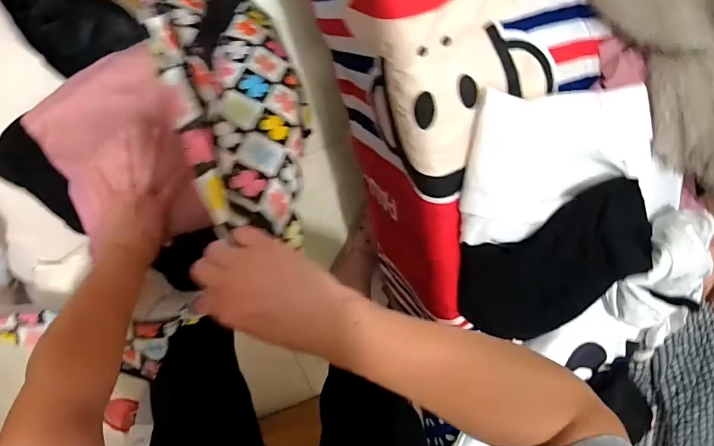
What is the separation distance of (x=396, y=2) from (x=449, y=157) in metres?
0.173

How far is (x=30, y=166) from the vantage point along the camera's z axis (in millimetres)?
439

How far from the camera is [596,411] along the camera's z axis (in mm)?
278

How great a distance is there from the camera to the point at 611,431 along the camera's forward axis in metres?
0.264

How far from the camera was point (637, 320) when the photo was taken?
0.596 m

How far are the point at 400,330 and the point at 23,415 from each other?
0.260 metres

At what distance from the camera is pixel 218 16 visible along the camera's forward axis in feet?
1.568

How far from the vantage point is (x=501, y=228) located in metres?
0.529

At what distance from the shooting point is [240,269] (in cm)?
33.3

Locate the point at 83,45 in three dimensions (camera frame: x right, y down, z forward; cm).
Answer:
(-32.4, -22.0, 46.8)

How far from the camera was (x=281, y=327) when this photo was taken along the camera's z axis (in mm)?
314

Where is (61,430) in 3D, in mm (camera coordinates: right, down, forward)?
(-174, 134, 225)

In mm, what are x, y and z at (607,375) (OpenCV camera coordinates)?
(447, 257, 693)

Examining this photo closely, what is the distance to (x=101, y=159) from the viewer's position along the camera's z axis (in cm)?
46.5
